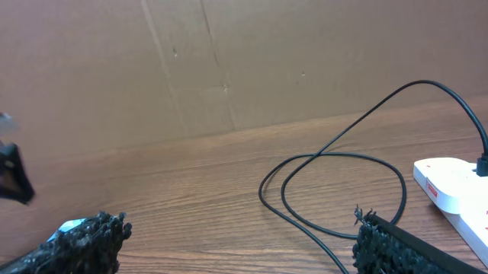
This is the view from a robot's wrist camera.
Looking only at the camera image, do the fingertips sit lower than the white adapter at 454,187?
Yes.
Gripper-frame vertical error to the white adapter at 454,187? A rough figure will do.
10 cm down.
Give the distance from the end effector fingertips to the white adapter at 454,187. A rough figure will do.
30 cm.
